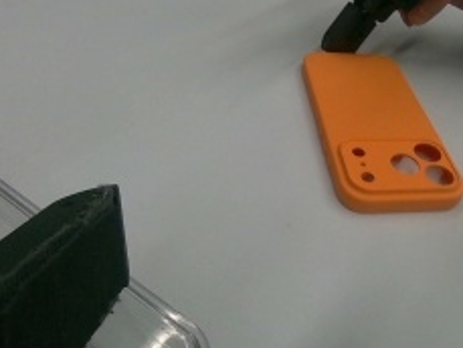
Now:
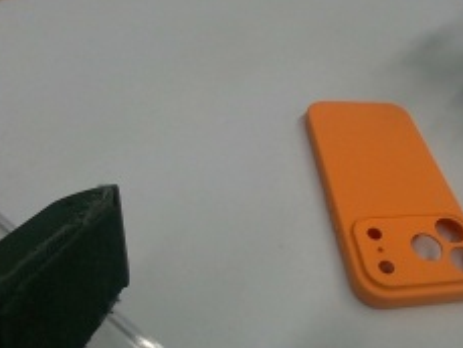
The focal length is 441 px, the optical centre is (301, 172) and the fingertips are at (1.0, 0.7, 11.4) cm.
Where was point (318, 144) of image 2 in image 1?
[312, 86]
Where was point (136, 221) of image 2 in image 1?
[142, 208]
